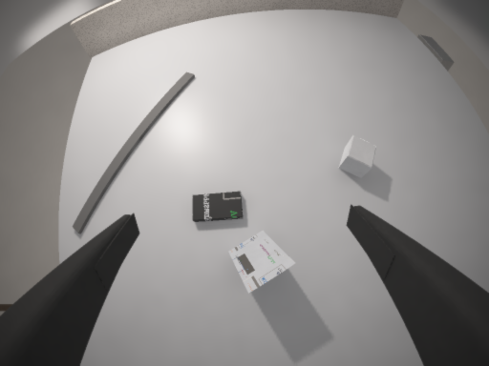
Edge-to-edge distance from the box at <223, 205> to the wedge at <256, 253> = 2.3 cm
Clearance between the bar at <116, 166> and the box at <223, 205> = 11.9 cm
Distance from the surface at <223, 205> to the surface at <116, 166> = 16.1 cm
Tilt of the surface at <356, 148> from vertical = 89 deg
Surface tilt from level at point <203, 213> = 1 deg
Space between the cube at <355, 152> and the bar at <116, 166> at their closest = 25.5 cm
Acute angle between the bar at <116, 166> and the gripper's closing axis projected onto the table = 59 deg
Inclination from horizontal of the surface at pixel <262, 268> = 55 deg
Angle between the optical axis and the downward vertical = 21 deg
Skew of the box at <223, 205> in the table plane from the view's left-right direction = 5 deg
